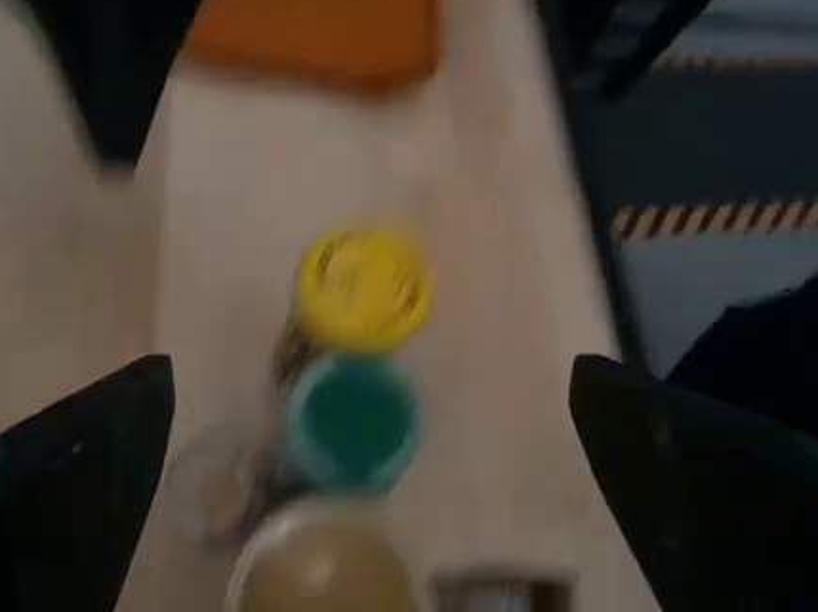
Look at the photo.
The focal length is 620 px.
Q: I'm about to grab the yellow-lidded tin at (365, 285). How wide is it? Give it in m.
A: 0.046
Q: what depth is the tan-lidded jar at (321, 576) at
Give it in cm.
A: 16.2
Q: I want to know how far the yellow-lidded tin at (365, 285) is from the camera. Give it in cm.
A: 20.1
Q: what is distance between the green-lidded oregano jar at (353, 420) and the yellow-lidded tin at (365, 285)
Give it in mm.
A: 44
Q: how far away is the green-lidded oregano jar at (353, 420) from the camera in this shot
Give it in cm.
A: 18.4
